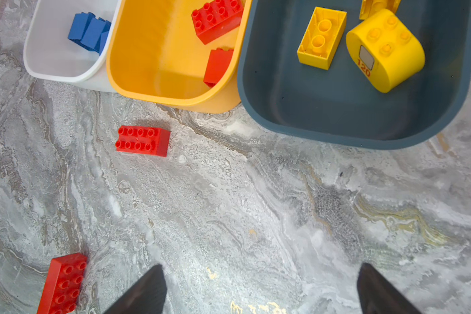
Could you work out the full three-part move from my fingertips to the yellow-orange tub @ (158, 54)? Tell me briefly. 0.132 m to the left, 0.057 m up and 0.264 m forward, gripper frame.
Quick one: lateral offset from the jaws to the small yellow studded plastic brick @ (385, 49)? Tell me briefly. 0.105 m to the right.
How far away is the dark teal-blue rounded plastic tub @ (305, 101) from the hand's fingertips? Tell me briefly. Close to 0.178 m.
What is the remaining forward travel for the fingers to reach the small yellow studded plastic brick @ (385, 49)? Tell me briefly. Around 0.135 m to go.
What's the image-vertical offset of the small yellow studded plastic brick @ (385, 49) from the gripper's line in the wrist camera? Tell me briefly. Estimate: 0.072 m up.
